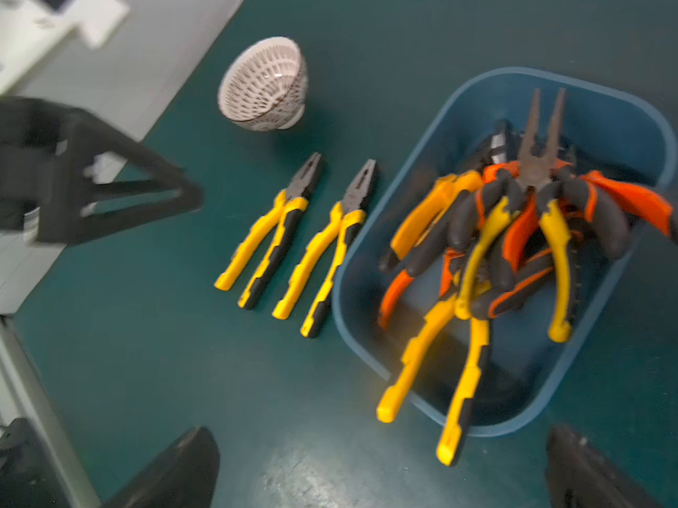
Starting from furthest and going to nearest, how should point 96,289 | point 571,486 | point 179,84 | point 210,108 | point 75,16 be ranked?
point 179,84 → point 210,108 → point 96,289 → point 75,16 → point 571,486

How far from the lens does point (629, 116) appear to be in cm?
22.4

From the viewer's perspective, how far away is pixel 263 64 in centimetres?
45.7

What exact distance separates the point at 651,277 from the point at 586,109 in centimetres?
12.7

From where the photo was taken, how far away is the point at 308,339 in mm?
348

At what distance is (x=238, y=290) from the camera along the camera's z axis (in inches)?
15.97

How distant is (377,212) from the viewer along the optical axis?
11.04 inches

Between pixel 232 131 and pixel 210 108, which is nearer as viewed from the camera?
pixel 232 131

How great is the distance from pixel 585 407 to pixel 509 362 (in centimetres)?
5.6

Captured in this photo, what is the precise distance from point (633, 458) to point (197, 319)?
1.340 ft

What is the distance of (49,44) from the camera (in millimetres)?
212

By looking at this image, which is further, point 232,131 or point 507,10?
point 232,131

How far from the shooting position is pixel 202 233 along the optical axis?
465 millimetres

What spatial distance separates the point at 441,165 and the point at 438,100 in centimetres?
12.0

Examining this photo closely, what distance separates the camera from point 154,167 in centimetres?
22.0

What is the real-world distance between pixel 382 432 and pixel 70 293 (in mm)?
485

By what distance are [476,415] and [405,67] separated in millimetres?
366

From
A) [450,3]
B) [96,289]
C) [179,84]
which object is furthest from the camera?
[179,84]

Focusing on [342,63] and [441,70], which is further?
[342,63]

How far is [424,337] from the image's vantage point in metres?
0.236

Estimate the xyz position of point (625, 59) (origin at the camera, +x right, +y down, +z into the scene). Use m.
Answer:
(0.273, -0.173, 0.310)

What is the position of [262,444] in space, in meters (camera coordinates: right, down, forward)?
(-0.067, 0.161, 0.330)

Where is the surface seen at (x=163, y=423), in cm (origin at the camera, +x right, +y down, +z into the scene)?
(-17.8, 16.3, 38.4)
